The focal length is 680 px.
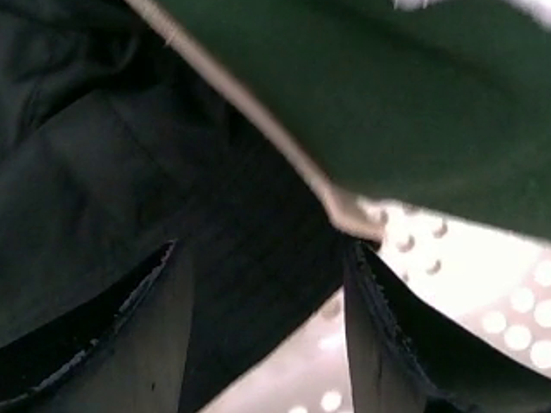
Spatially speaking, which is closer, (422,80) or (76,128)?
(422,80)

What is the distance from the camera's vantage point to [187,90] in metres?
0.194

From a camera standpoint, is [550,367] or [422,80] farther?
[550,367]

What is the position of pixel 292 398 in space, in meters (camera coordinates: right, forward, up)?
(0.005, 0.208, -0.058)

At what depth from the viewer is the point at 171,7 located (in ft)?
0.323

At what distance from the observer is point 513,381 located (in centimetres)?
7.5

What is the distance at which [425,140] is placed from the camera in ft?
0.401

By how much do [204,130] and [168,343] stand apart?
0.289ft

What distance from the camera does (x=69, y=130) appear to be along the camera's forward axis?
0.185 m

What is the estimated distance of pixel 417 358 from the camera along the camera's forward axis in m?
0.083

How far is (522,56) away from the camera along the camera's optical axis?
0.336ft

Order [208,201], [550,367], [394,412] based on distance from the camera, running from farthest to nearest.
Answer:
[208,201] → [550,367] → [394,412]

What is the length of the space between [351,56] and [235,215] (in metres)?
0.104

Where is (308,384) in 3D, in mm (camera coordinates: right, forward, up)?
(10, 210, -54)

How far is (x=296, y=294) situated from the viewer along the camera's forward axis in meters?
0.210

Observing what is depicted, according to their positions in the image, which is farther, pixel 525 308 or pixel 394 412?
pixel 525 308

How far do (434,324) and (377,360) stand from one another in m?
0.011

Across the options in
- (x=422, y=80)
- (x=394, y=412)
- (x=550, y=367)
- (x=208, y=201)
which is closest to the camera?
(x=394, y=412)

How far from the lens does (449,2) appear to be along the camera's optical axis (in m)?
0.093

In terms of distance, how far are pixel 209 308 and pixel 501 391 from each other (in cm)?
14.2

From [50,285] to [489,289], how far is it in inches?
5.11

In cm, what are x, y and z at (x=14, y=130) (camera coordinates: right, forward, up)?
(-7.2, 18.7, 2.1)

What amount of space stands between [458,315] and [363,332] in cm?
11.4
